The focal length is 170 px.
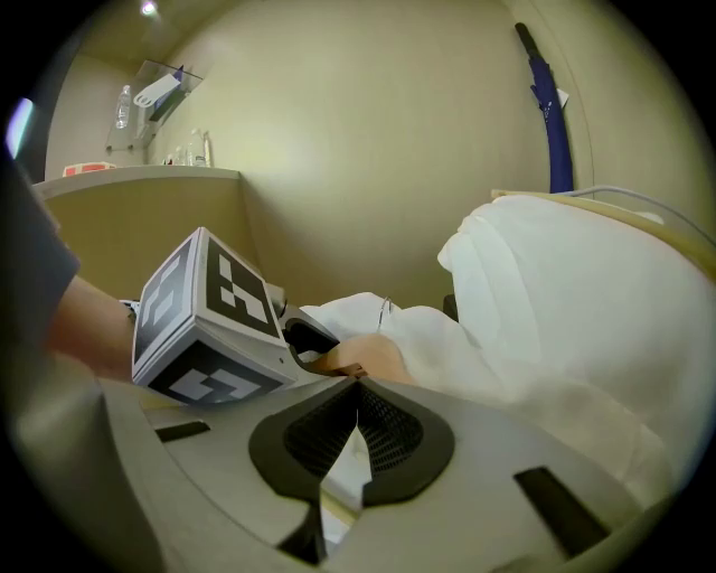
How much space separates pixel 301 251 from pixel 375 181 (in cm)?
26.3

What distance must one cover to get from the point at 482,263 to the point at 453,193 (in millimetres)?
255

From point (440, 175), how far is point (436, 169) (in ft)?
0.048

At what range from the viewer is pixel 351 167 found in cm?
34.1

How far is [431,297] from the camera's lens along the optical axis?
17.37 inches

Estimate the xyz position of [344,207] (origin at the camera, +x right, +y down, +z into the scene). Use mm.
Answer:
(-37, -198, 385)

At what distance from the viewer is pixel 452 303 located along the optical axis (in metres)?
0.267

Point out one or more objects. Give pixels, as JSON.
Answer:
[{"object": "shelf", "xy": [168, 90]}, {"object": "bathrobe", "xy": [448, 347]}, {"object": "blue umbrella", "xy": [545, 113]}]

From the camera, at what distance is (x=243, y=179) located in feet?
1.266

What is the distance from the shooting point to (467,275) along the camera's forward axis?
190 millimetres

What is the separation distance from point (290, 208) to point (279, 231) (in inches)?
2.86

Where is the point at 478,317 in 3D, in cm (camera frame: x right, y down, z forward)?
(13.1, 3.0, 16.4)

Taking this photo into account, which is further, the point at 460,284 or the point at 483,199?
the point at 483,199

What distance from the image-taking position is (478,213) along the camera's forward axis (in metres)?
0.206

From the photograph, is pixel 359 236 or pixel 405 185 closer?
pixel 405 185

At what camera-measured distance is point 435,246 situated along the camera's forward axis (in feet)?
1.265

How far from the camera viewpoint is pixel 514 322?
11.8cm

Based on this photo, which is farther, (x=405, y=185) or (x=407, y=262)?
(x=407, y=262)
